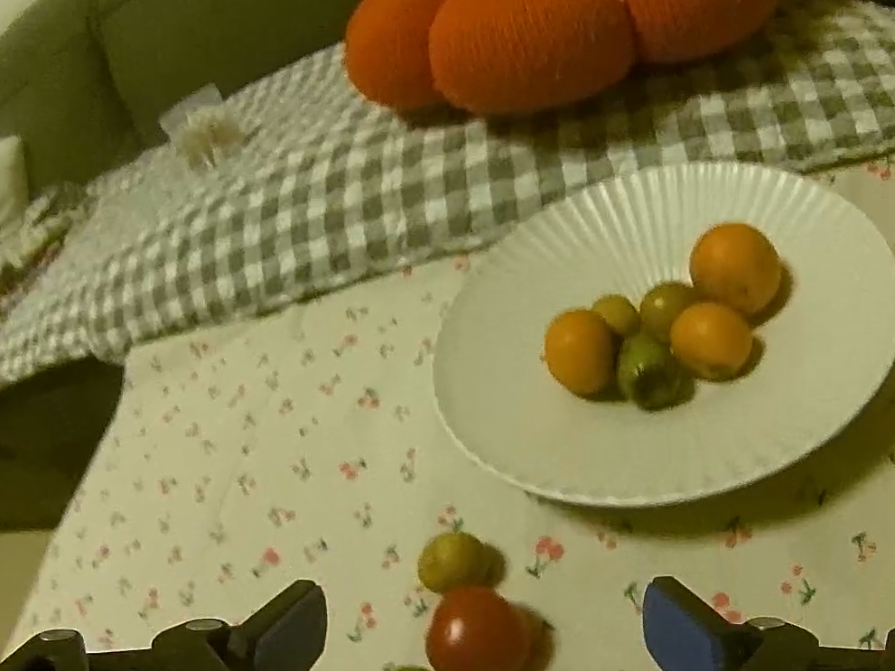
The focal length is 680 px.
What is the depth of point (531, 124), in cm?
40.9
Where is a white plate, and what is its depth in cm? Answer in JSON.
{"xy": [622, 235], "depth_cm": 34.3}
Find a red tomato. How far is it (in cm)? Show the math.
Position in the image: (477, 642)
Endpoints: (431, 622), (529, 655)
Apparent span = sqrt((529 - 431)**2 + (655 - 622)**2) = 103 px
Actual span ~ 3.7 cm
Distance = focal length * actual span / apparent span = 680 * 3.7 / 103 = 24.4 cm
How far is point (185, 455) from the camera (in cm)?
42.2
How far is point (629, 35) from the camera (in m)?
0.339
